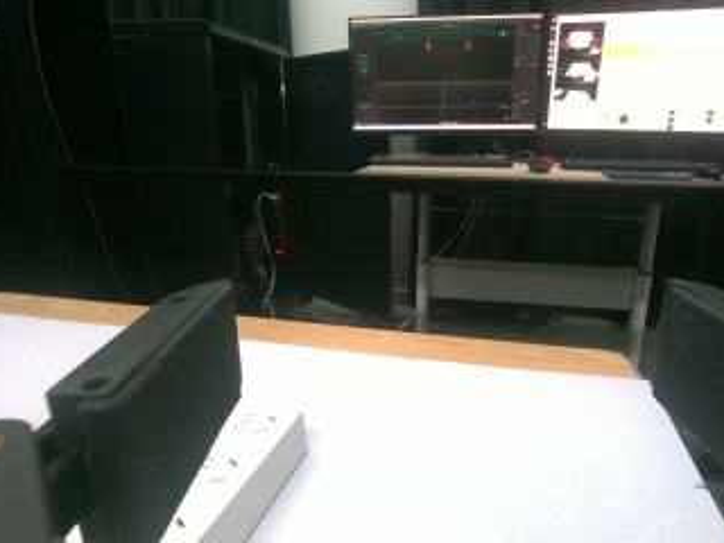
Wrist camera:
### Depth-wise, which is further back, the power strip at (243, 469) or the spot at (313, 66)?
The spot at (313, 66) is more distant.

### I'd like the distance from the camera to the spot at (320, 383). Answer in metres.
The spot at (320, 383) sits about 0.397 metres away.

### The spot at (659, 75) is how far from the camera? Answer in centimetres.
It's roughly 138.3 centimetres from the lens.

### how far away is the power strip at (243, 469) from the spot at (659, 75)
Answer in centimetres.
Roughly 161.6 centimetres in a straight line.

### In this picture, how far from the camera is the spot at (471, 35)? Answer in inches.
Its depth is about 60.1 inches.

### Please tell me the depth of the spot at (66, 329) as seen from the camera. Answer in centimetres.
It's about 50.9 centimetres away.

